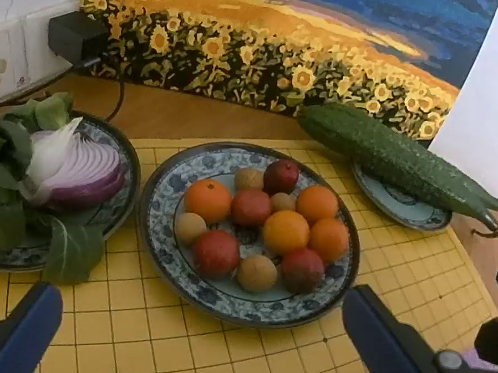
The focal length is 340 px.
Q1. Tell me the width of the small tan round fruit at (256,274) in the real world. Reply in plain English.
A1. Edge to edge, the small tan round fruit at (256,274) spans 2.7 centimeters.

